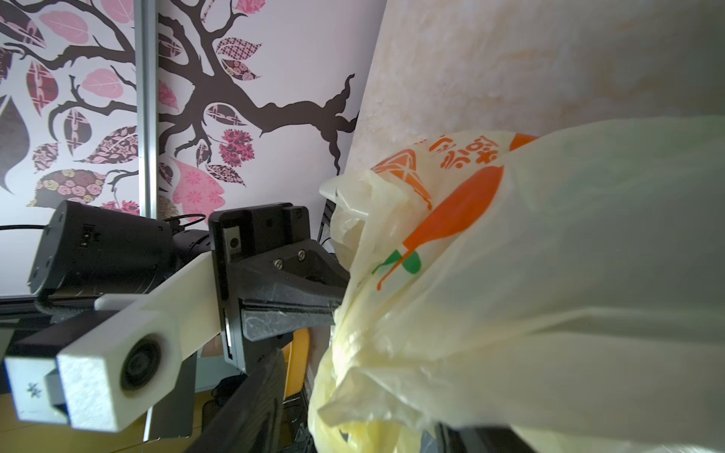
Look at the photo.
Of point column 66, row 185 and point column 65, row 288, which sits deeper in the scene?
point column 66, row 185
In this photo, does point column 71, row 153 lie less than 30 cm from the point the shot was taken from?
nope
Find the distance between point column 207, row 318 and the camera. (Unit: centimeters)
approximately 15.8 cm
